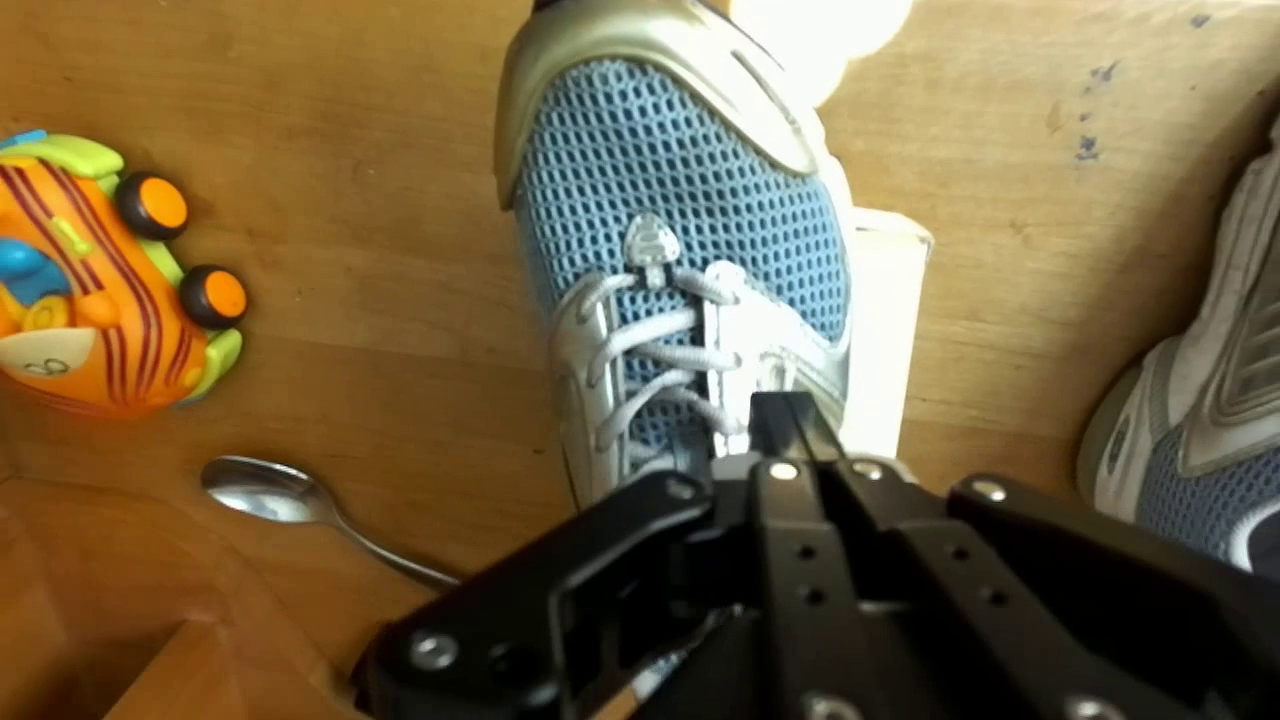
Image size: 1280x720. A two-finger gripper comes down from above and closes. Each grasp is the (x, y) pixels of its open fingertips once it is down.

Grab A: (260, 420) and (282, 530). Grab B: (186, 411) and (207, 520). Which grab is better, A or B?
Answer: A

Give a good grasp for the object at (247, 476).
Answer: [[259, 530], [305, 429]]

